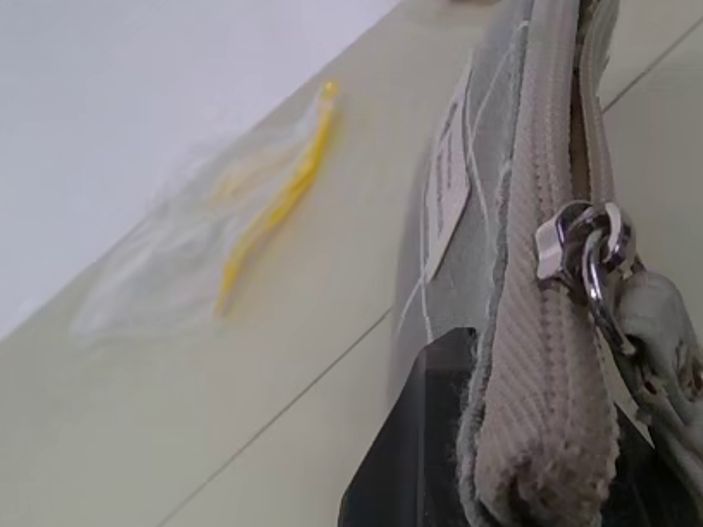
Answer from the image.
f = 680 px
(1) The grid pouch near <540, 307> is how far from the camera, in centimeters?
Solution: 6.8 centimeters
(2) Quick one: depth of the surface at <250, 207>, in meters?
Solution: 0.441 meters
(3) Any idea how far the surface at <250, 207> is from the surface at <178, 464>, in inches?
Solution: 7.7 inches
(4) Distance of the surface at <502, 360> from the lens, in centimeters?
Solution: 6.6 centimeters
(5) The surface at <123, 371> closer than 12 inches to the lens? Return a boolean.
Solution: false
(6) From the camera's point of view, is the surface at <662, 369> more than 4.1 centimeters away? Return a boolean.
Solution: true
